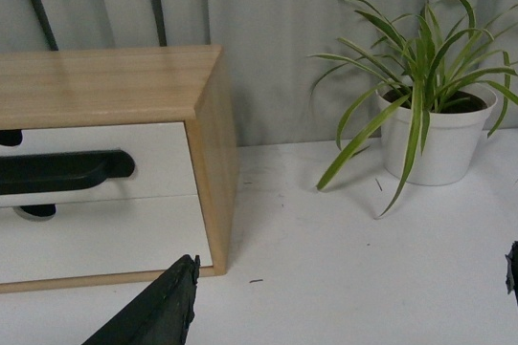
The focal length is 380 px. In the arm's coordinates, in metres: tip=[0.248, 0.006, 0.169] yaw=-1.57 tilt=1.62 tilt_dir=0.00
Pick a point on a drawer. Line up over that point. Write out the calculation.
Drawer: at (162, 161)
Going straight down, the gripper lands: below the picture
Offset right in the picture ~ -0.145 m
Offset up in the picture ~ 0.247 m
Picture right, in the arm's axes = (cos(yaw), sin(yaw)) = (cos(-1.57), sin(-1.57)) = (0.001, -1.000)
Picture up, in the arm's axes = (-sin(yaw), cos(yaw)) = (1.000, 0.001)
Move = offset right * picture right + offset up * picture up = -0.145 * (0.001, -1.000) + 0.247 * (1.000, 0.001) = (0.247, 0.145) m
Goal = tip + move = (0.248, 0.006) + (0.247, 0.145) = (0.495, 0.151) m
Length of the move = sqrt(0.247**2 + 0.145**2) = 0.286 m
Lined up before the move (within 0.02 m)? 0.286 >= 0.02, so no
